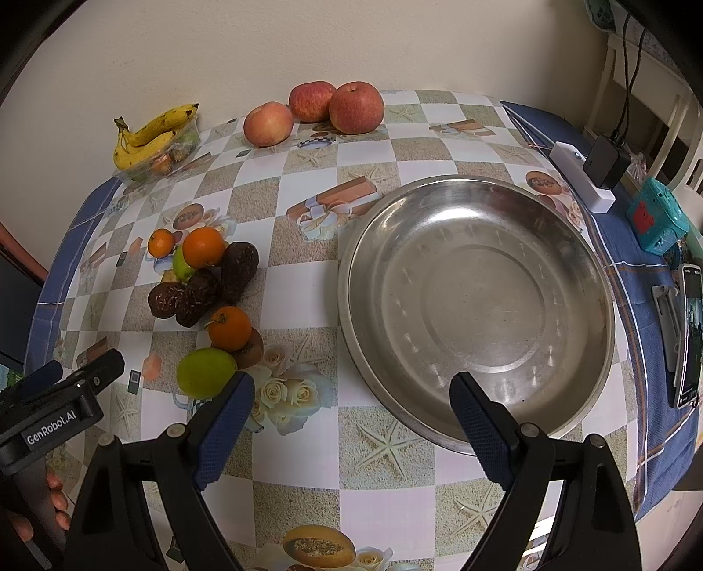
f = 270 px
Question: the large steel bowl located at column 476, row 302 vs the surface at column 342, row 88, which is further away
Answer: the surface at column 342, row 88

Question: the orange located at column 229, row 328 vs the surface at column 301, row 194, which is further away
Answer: the surface at column 301, row 194

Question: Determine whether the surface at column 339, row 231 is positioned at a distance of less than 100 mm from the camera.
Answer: no

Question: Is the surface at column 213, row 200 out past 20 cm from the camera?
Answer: yes

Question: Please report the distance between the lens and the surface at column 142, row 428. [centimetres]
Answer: 18.8 cm

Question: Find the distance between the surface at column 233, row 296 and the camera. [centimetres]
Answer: 22.4 cm

